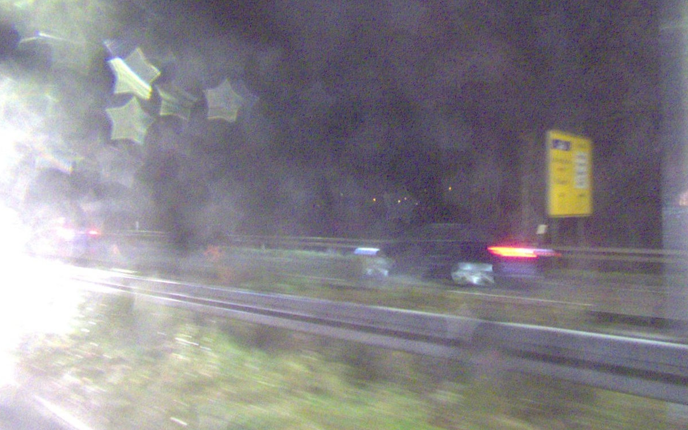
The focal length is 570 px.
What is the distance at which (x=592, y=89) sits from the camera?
99.3ft

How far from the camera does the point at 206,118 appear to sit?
63644 mm

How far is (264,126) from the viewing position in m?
58.7

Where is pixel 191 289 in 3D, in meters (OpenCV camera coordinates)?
(-1.50, 0.73, 5.82)

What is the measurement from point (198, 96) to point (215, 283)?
187ft

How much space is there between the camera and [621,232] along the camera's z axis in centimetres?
1694

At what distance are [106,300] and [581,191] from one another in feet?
42.1

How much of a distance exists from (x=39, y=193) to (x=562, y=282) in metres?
59.0

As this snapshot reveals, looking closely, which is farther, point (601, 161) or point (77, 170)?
point (77, 170)

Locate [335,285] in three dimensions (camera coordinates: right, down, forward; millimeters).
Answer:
(-70, 661, 5518)

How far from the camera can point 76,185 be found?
62021 millimetres

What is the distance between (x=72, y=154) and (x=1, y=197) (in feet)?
76.4

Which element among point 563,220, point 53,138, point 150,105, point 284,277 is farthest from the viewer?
point 150,105

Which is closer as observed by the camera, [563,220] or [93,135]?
[563,220]

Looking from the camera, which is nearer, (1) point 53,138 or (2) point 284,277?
(2) point 284,277

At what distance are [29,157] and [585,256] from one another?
58.8m

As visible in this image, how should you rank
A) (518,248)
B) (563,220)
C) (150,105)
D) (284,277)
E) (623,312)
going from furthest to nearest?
(150,105) > (563,220) > (518,248) > (623,312) > (284,277)

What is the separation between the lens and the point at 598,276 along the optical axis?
13.0 m

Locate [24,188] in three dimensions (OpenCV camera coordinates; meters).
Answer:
(-30.13, -2.43, 56.64)

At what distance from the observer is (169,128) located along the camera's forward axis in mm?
69446

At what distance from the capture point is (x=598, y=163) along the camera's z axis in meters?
15.7

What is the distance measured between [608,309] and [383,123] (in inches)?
1250

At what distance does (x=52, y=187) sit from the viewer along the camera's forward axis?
5643 centimetres
